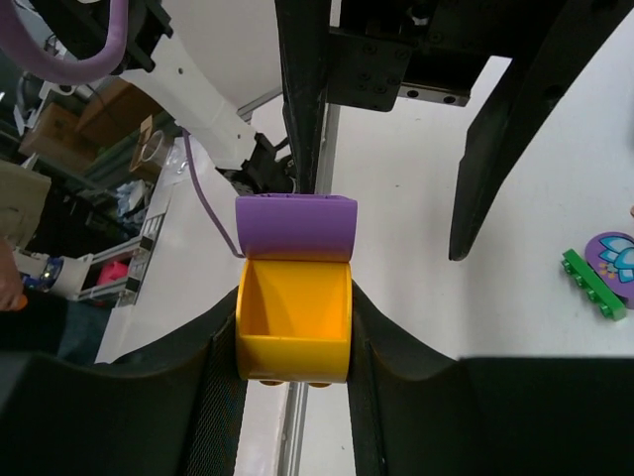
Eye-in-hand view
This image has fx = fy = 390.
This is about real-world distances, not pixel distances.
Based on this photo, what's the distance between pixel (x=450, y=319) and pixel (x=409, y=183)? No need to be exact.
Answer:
Looks like 20 centimeters.
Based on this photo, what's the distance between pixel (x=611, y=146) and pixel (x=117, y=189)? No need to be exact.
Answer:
Looks like 347 centimeters.
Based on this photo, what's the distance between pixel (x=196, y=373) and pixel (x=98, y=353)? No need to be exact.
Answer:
Looks like 99 centimeters.
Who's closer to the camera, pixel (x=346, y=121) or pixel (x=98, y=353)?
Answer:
I'd say pixel (x=346, y=121).
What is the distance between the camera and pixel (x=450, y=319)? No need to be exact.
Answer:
42 centimeters from the camera.
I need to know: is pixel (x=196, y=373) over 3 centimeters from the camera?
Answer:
yep
